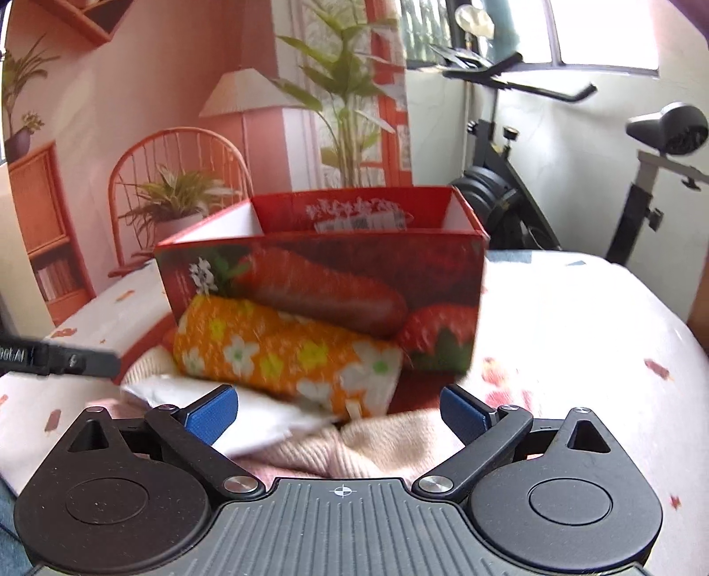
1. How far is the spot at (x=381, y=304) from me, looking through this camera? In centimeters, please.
The depth of the spot at (x=381, y=304) is 27.7 centimeters.
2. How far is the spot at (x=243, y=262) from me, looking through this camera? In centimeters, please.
The depth of the spot at (x=243, y=262) is 28.9 centimeters.
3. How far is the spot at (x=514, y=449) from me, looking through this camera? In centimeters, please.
The depth of the spot at (x=514, y=449) is 7.2 centimeters.
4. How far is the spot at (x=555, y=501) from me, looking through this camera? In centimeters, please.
The depth of the spot at (x=555, y=501) is 4.4 centimeters.
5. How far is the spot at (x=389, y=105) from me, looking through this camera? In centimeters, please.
The depth of the spot at (x=389, y=105) is 90.2 centimeters.
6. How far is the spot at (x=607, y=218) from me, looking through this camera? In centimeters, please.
The depth of the spot at (x=607, y=218) is 81.9 centimeters.
